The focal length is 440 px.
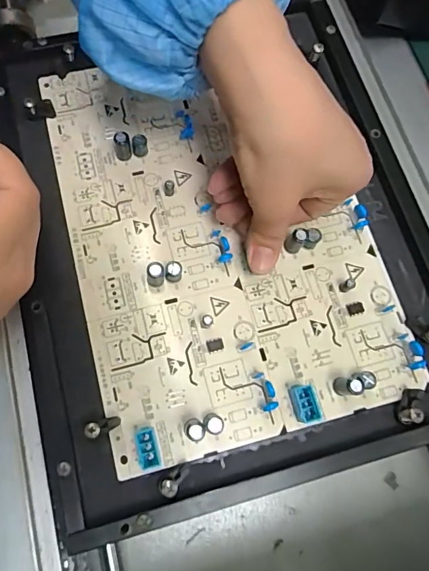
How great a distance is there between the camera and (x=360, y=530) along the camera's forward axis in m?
0.350

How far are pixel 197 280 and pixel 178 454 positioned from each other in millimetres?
102

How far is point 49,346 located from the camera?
0.834ft

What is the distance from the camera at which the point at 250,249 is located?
260 mm

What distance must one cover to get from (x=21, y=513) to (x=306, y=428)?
16.0cm

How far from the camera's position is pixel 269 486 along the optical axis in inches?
9.64

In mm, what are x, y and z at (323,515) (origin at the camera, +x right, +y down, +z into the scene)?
(82, 175, 351)

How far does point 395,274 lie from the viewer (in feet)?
0.949

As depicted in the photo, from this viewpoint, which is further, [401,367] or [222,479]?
[401,367]

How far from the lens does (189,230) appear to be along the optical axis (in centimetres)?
28.3

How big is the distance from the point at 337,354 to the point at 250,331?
2.12 inches

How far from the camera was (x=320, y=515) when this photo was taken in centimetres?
35.1

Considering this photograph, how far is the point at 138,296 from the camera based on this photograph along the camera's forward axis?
27.0 centimetres

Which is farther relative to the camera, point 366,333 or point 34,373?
point 366,333

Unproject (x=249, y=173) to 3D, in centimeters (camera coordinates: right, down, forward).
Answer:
(1.7, -5.6, 21.6)

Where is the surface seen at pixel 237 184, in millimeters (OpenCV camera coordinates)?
(13, -61, 260)

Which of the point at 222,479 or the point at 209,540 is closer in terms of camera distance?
the point at 222,479

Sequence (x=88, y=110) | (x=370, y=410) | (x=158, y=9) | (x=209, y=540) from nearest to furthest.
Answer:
(x=158, y=9) → (x=370, y=410) → (x=88, y=110) → (x=209, y=540)

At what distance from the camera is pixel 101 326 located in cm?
26.3

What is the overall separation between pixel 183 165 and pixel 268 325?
12.1 cm

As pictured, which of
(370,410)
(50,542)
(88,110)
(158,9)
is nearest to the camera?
(158,9)

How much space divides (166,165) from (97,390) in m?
0.152

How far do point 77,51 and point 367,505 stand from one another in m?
0.401
